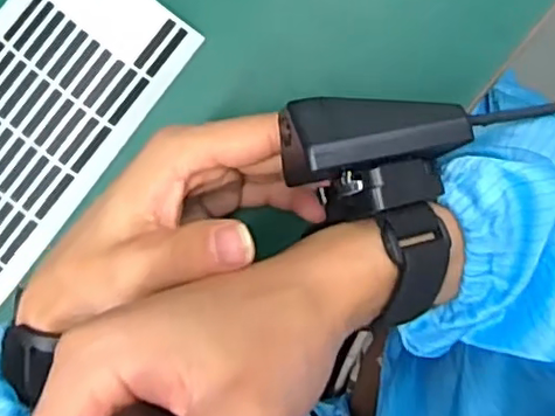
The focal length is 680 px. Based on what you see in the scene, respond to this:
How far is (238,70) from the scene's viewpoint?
1.190 feet

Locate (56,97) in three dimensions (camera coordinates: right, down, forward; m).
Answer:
(-0.110, -0.056, 0.359)

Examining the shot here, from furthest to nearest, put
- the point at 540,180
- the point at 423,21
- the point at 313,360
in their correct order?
1. the point at 423,21
2. the point at 540,180
3. the point at 313,360

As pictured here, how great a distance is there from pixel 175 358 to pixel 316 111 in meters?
0.099

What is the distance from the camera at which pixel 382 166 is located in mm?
245

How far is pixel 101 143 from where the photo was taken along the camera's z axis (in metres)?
0.366

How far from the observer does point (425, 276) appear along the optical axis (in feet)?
0.824

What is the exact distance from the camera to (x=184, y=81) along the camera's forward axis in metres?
0.363

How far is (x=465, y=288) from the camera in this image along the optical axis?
27.3 cm

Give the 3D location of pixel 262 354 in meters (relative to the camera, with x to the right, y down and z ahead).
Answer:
(-0.004, 0.042, 0.205)

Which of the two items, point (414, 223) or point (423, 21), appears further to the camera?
point (423, 21)

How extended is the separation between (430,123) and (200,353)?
118mm

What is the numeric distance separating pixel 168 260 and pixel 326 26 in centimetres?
16.9

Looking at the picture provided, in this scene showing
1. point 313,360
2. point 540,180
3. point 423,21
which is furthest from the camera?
point 423,21

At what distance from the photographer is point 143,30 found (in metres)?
0.347

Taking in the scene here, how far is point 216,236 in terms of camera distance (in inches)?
9.38

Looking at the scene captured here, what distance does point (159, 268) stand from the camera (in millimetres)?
250

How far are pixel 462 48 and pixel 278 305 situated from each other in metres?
0.191

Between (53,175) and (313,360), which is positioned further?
(53,175)

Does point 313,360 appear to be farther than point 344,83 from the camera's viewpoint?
No

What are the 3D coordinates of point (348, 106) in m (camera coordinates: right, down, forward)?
(0.027, -0.038, 0.251)

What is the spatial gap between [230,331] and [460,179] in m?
0.110

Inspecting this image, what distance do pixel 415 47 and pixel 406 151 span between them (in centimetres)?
12.2
